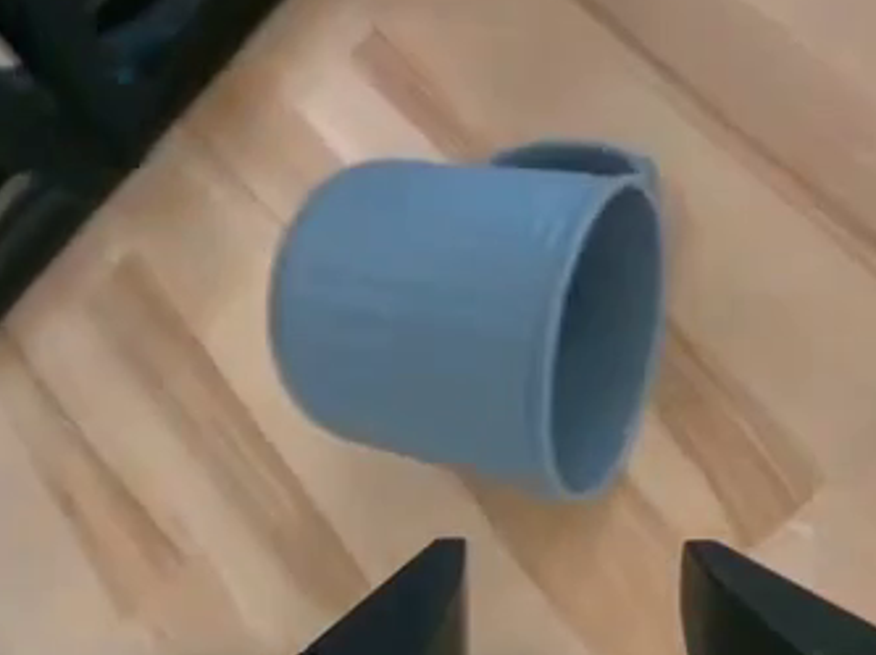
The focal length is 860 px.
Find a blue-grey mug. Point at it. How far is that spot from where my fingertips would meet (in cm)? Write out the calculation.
Where the fingertips would meet: pixel (596, 573), depth ≈ 10.9 cm
Blue-grey mug: pixel (469, 314), depth ≈ 19.9 cm
Ahead = object depth - fingertip depth = 19.9 - 10.9 = 9.0 cm
Right of the fingertips ≈ -2.1 cm
Down from the fingertips ≈ -4.5 cm
Straight-line distance = √(ahead² + right² + down²) = √(9.0² + (-2.1)² + (-4.5)²) = 10.3 cm
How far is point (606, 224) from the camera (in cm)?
22.3
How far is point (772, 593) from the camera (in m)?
0.090
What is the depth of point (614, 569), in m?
0.256
